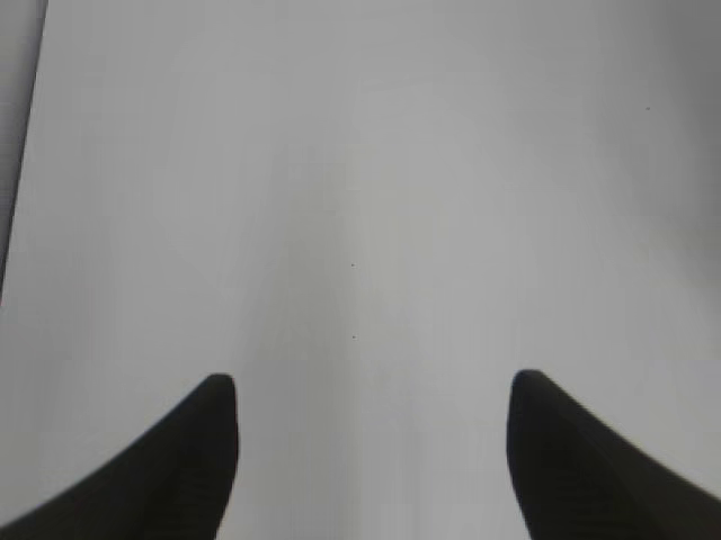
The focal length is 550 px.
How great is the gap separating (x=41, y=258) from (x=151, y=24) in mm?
233

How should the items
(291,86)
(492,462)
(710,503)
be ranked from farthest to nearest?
1. (291,86)
2. (492,462)
3. (710,503)

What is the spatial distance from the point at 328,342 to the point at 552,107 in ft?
0.88

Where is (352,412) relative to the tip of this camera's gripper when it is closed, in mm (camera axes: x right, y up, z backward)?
(-9, -78, -271)

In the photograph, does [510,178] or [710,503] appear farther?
[510,178]

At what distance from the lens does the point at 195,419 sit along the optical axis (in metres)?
0.10

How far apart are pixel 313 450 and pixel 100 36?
412mm

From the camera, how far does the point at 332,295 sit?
0.42 meters

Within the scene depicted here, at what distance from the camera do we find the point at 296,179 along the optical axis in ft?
1.49

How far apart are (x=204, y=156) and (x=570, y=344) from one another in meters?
0.32

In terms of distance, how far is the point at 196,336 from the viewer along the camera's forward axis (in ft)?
1.36

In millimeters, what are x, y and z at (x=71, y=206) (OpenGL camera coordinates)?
(-236, 37, -457)

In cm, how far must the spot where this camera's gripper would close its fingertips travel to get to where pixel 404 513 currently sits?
28.5

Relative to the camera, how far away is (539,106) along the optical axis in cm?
46.3

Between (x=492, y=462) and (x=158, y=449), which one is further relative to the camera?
(x=492, y=462)

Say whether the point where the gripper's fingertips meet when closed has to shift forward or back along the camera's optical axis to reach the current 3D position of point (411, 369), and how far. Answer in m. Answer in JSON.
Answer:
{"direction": "forward", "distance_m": 0.279}

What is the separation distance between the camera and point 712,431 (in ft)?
1.23

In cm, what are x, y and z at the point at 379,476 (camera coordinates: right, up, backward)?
(1.3, -15.2, -37.6)

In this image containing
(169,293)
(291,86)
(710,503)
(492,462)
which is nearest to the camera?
(710,503)

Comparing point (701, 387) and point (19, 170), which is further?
point (19, 170)

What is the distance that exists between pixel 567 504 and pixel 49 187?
1.583 feet

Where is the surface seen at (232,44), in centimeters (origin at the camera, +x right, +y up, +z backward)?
(-11.5, 18.6, -50.0)

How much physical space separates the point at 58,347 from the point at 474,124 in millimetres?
369

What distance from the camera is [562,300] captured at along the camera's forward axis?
1.340 ft

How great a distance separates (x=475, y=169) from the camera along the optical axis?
44.7 centimetres

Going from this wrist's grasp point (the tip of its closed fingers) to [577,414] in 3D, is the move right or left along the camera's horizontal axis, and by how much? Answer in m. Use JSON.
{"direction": "right", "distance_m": 0.035}

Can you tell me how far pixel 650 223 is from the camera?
1.391ft
